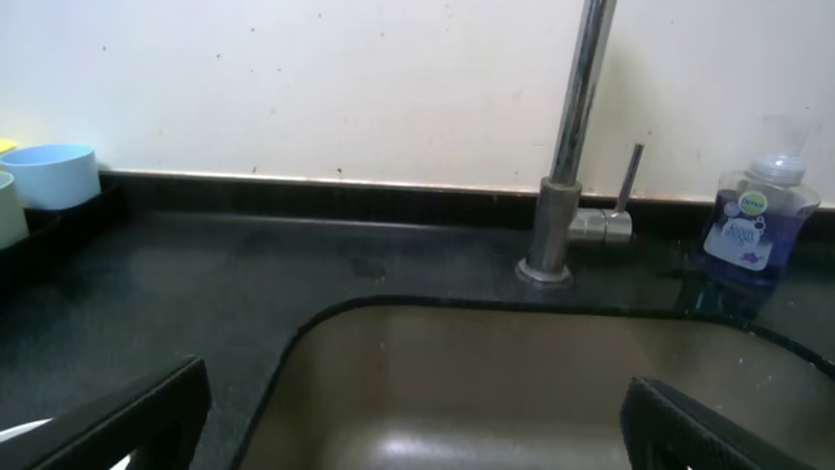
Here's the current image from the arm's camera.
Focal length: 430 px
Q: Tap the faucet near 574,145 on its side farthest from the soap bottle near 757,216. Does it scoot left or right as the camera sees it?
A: Right
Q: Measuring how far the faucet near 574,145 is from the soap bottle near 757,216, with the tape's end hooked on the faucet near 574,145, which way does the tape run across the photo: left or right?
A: Right
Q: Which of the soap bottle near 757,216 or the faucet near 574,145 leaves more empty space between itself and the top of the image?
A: The soap bottle
